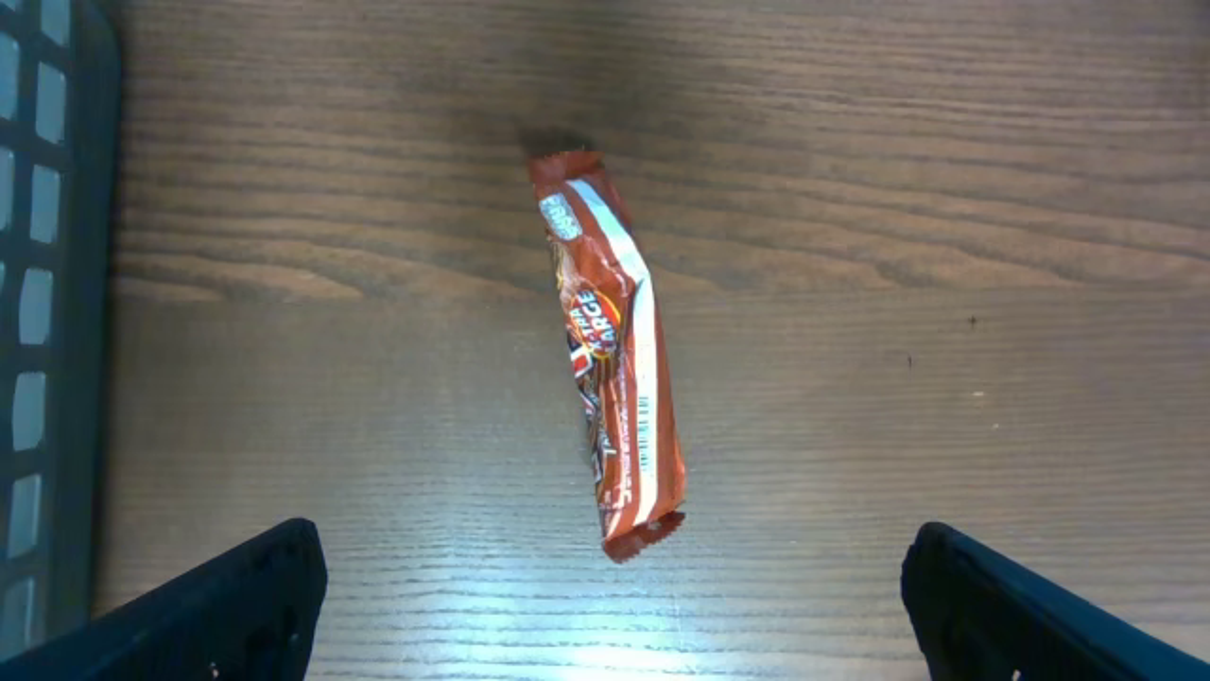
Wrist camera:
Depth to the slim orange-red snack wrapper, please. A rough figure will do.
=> 258 mm
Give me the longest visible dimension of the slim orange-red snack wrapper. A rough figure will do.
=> 169 mm
